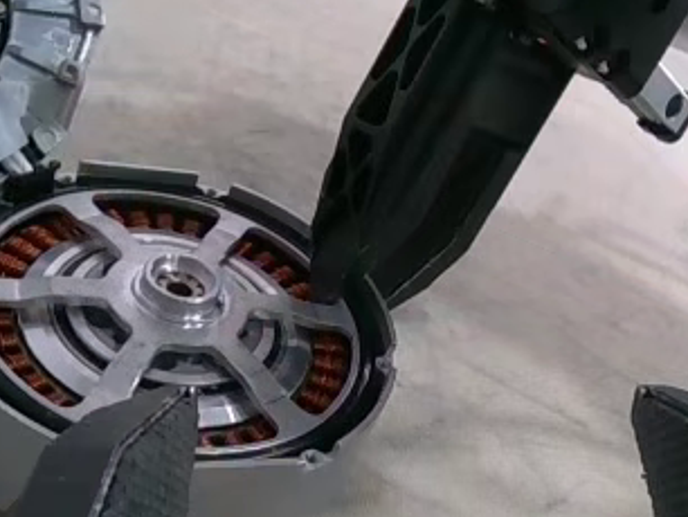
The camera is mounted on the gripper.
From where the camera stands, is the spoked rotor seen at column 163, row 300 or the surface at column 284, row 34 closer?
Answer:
the spoked rotor seen at column 163, row 300
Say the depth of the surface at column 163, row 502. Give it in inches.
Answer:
about 3.3 in
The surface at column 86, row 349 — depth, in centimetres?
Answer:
about 16.4 cm
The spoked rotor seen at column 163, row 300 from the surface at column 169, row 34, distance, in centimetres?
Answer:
about 19.4 cm
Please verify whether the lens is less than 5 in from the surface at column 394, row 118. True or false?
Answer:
false
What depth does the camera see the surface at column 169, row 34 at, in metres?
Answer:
about 0.340 m
